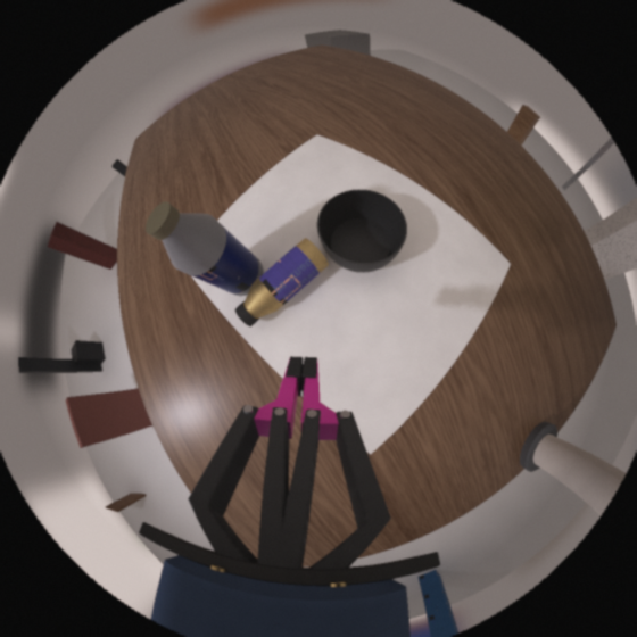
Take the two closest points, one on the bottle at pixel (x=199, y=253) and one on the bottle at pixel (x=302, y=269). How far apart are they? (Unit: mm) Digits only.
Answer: 7
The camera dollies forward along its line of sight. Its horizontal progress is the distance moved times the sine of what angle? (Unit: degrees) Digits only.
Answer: 11
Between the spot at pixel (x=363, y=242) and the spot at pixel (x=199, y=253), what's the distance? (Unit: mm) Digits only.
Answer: 196
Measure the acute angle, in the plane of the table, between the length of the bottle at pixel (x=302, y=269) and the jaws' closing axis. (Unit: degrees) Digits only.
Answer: 42
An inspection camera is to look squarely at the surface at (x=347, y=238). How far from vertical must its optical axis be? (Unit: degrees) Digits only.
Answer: 0
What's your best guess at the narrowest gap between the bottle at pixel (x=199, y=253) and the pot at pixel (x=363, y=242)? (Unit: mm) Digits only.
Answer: 85
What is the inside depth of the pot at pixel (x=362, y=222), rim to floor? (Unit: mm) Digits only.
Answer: 50
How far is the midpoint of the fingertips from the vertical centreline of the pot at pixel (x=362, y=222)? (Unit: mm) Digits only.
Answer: 152
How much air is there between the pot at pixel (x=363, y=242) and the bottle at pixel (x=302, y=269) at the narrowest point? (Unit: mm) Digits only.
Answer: 5
